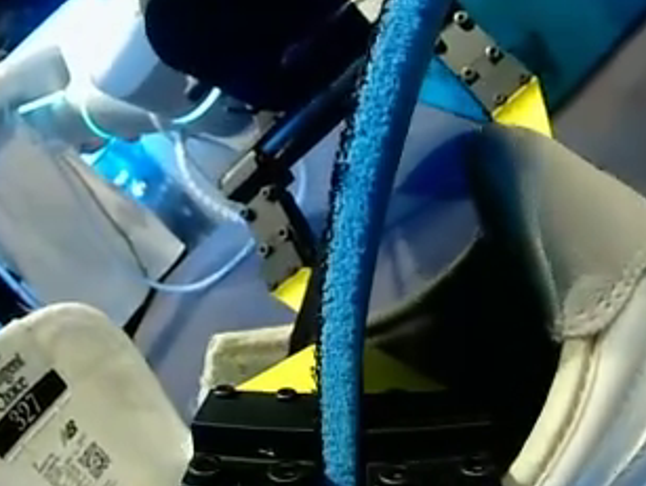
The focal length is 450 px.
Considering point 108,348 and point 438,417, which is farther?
point 108,348

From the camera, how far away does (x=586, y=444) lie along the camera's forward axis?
0.068 m

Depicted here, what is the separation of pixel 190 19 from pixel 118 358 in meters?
0.115

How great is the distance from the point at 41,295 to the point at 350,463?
98.3 centimetres

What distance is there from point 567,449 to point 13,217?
0.999 meters

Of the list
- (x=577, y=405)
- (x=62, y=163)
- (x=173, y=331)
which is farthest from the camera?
(x=62, y=163)

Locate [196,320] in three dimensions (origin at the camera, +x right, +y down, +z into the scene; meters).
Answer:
(-0.175, 0.111, 0.597)

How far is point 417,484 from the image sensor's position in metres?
0.067

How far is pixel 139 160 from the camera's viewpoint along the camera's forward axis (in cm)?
208.3

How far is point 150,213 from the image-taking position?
1.026 metres

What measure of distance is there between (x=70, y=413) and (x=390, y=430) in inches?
4.03

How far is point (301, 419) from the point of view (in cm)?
8.3

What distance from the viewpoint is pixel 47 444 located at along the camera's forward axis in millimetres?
107

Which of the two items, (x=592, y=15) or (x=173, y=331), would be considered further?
(x=173, y=331)

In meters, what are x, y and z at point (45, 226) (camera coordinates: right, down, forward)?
(-0.596, -0.017, 0.819)

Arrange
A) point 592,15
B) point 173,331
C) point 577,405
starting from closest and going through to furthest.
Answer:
point 577,405, point 592,15, point 173,331

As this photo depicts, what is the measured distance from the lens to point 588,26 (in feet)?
0.883

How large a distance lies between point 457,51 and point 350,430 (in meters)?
0.132

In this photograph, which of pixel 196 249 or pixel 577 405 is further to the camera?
pixel 196 249

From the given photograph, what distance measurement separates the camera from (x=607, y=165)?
0.217 meters

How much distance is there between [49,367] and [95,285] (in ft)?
2.883

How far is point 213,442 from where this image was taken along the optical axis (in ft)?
0.261

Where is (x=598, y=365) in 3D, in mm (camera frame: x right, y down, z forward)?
(49, 24, 67)
